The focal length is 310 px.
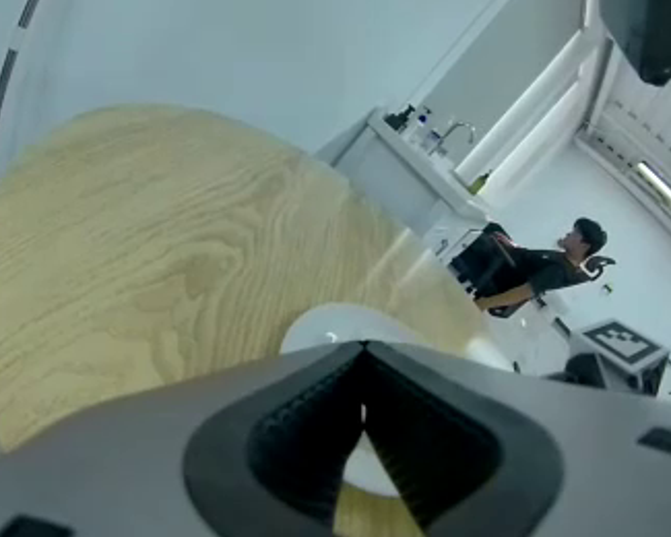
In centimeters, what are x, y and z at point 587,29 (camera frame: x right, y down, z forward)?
(176.9, -158.3, 134.8)

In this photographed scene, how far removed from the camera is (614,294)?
3.241 meters

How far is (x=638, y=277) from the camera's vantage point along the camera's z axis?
3.024 meters

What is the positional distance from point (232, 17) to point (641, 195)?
4.593 m

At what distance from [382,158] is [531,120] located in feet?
5.909

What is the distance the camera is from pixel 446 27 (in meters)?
0.781

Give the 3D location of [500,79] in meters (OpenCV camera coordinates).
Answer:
(0.936, -1.039, 1.396)

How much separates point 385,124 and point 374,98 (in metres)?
0.098

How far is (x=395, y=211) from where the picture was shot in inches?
37.53

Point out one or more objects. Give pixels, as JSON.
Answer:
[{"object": "table", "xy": [141, 267]}, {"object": "seated person", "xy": [533, 267]}, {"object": "plate", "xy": [323, 331]}]

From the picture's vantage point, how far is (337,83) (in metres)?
0.783

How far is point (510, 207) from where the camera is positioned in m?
3.698

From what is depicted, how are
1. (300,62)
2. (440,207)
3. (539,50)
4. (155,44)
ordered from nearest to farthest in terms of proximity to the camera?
(155,44)
(300,62)
(440,207)
(539,50)

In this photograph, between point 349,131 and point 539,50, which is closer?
point 349,131

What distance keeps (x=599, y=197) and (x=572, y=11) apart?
2.754m

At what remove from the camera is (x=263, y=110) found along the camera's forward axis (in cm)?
74.4

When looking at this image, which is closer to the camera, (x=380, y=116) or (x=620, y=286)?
(x=380, y=116)

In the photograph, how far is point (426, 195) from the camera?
2.890 ft
